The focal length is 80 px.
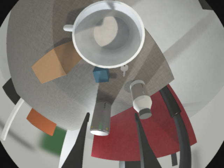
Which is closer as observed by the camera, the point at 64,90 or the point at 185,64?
the point at 64,90

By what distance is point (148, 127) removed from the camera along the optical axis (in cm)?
46.3

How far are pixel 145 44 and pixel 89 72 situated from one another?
0.170 metres

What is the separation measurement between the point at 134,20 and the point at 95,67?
5.82 inches

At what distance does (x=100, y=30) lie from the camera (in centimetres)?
14.3

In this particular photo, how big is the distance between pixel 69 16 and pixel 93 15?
105mm

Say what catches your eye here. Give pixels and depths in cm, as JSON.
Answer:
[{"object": "key", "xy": [124, 69], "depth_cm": 20.4}, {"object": "block", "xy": [101, 74], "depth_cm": 18.3}, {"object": "mug", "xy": [107, 34], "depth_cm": 14.9}, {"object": "bottle", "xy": [141, 99], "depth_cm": 17.1}, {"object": "box", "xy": [56, 62], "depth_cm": 9.8}, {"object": "can", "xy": [101, 118], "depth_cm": 22.8}]

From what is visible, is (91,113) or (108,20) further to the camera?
(91,113)

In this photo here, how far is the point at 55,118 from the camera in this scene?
507 mm

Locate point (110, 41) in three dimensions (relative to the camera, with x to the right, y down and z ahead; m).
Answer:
(-0.002, -0.096, 0.160)

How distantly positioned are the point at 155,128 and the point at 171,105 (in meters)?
0.187

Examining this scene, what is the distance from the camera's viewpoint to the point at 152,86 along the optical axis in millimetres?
242

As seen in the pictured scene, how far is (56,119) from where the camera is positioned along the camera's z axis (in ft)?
1.705

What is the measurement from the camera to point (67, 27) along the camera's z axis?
2.97 inches

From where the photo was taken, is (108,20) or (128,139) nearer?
(108,20)

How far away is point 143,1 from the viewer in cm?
39.7

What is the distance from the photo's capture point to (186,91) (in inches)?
42.36

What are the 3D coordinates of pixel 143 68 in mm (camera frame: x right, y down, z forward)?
(88, -43, 202)
